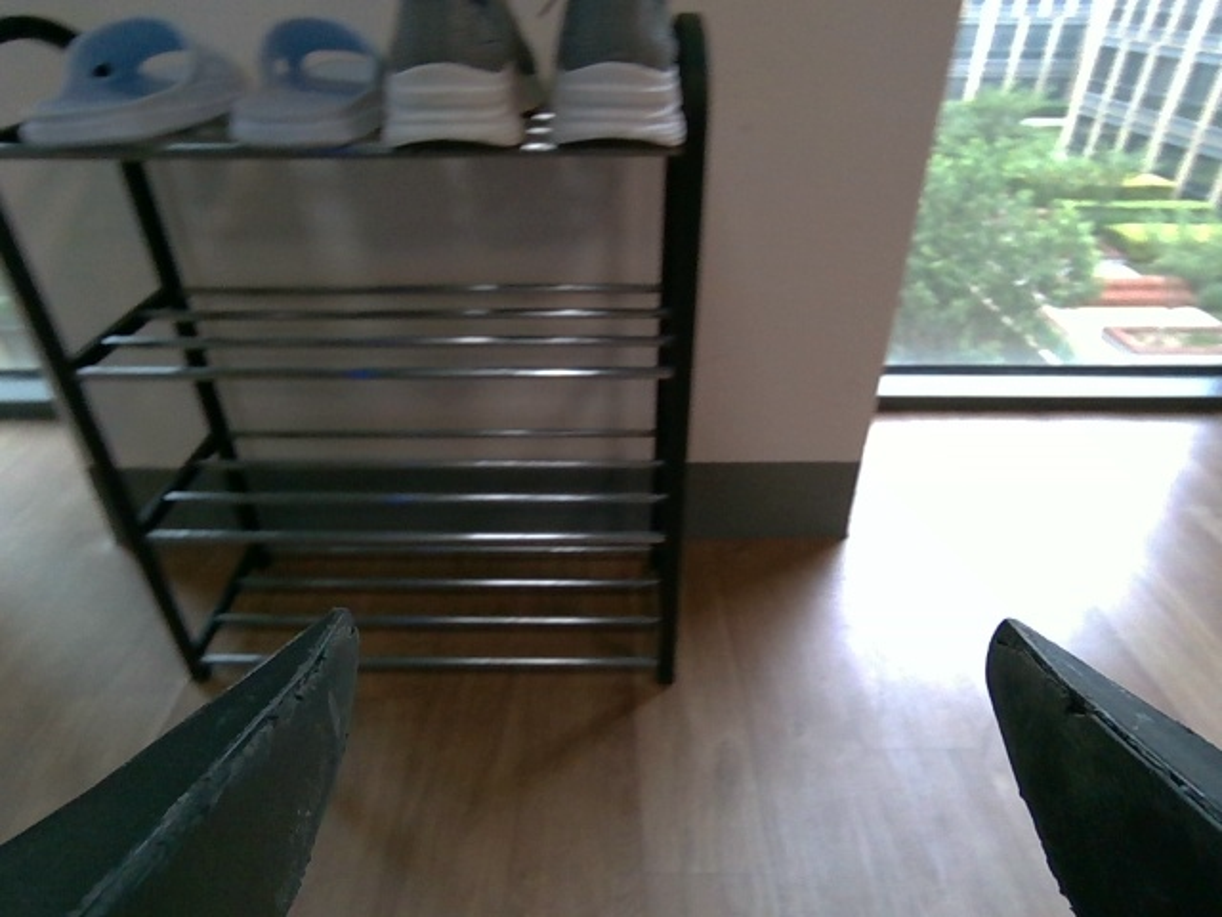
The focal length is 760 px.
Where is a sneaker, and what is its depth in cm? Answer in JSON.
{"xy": [464, 81], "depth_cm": 43.7}
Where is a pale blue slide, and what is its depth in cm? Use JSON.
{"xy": [142, 81], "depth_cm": 49.3}
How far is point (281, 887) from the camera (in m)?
0.08
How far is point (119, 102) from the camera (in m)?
0.47
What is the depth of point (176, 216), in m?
0.70
